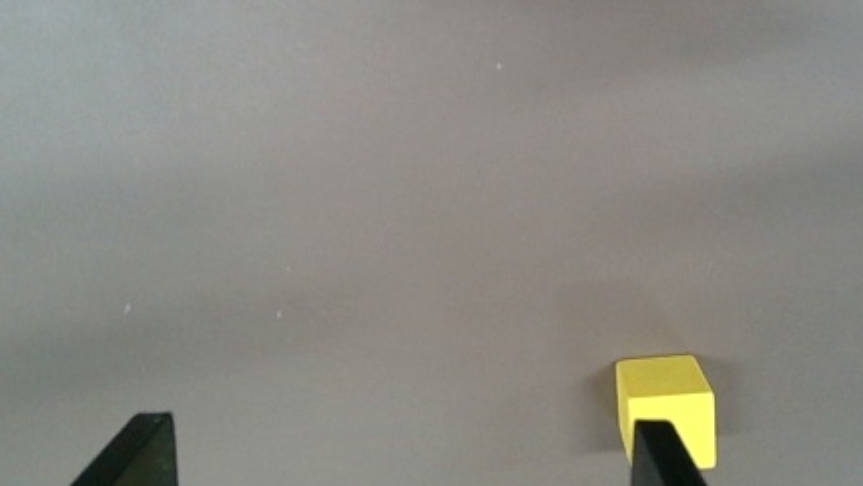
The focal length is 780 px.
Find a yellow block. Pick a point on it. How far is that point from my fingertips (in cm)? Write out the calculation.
Where the fingertips would meet: at (411, 438), depth ≈ 16.4 cm
Yellow block: at (661, 388), depth ≈ 44.9 cm
Ahead = object depth - fingertip depth = 44.9 - 16.4 = 28.5 cm
Right of the fingertips ≈ 12.6 cm
Down from the fingertips ≈ 7.5 cm
Total distance = sqrt(ahead^2 + right^2 + down^2) = sqrt(28.5^2 + 12.6^2 + 7.5^2) = 32.1 cm
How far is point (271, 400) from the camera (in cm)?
51.0
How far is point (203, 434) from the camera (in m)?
0.52
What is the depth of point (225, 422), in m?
0.52
